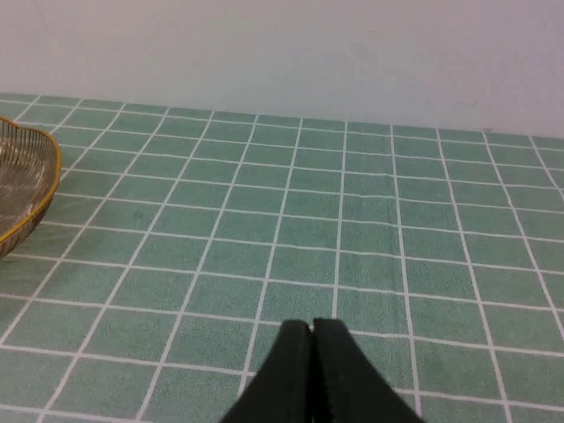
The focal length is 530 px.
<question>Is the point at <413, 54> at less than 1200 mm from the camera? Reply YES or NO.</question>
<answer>YES</answer>
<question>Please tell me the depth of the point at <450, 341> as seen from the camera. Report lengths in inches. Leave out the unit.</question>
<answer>14.2</answer>
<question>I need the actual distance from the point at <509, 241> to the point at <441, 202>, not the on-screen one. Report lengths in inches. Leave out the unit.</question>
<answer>2.8</answer>
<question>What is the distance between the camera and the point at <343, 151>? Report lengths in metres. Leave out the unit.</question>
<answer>0.572</answer>
